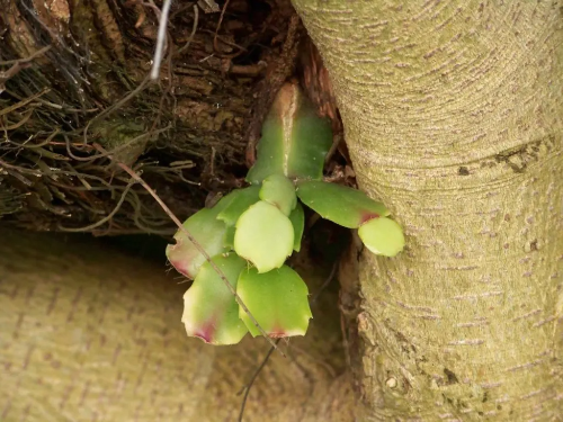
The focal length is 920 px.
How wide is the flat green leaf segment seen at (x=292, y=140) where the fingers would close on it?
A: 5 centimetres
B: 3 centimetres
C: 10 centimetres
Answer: B
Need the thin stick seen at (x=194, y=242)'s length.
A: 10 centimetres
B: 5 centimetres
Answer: A
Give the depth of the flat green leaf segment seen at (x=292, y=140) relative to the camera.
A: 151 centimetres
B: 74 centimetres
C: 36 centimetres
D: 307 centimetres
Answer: C
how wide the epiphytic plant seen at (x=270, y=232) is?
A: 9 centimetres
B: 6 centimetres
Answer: A
